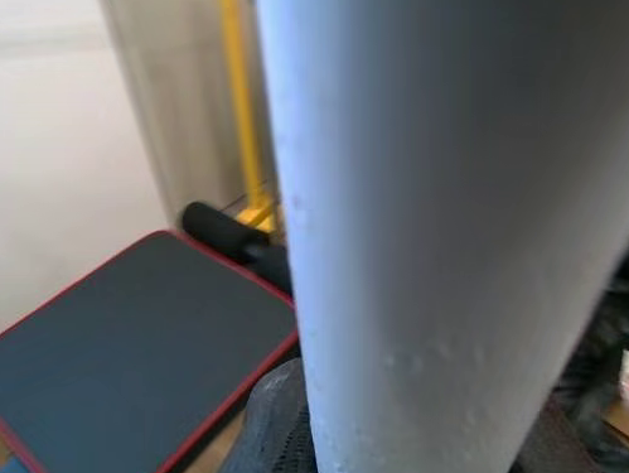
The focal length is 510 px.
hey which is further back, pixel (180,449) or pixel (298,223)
Pixel (180,449)

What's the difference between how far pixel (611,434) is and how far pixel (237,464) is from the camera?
620 mm

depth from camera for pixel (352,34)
39 mm

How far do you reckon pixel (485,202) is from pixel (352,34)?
16 mm

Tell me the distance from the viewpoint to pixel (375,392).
53 mm

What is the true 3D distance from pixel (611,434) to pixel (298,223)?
804 mm

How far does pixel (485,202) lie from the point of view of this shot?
40 mm

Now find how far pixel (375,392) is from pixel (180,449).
497 mm

